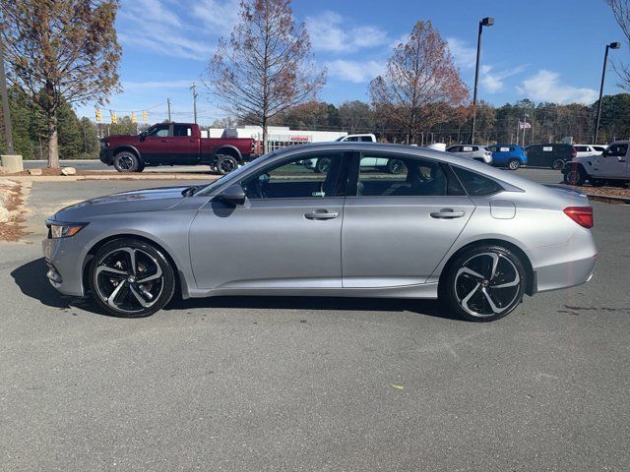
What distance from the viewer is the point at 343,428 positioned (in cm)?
264

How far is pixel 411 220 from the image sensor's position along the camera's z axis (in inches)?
158

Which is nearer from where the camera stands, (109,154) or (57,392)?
(57,392)

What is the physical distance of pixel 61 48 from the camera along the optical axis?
18781 mm

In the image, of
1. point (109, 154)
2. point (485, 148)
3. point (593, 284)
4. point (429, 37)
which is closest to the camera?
point (593, 284)

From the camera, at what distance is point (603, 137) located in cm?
5794

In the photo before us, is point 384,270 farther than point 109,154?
No

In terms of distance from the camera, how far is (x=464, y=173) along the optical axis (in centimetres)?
418

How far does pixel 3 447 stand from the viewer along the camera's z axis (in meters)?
2.41

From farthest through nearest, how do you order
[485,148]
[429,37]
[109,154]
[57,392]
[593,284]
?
[485,148] > [429,37] > [109,154] > [593,284] > [57,392]

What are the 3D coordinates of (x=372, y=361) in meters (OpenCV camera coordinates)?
(0.43, 0.94, 3.43)

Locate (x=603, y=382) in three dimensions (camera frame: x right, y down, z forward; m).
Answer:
(2.00, 1.01, 3.18)

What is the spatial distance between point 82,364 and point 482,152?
2849 centimetres

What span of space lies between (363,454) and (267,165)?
256 centimetres

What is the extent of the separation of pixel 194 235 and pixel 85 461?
1996 mm

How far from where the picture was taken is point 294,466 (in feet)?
7.64

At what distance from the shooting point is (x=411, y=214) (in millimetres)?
4012

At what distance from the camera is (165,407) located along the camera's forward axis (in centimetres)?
281

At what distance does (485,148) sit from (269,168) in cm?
2926

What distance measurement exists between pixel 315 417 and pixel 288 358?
2.49 feet

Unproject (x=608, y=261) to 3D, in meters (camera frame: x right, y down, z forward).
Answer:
(4.15, 0.35, 6.50)

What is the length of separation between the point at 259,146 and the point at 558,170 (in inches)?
851
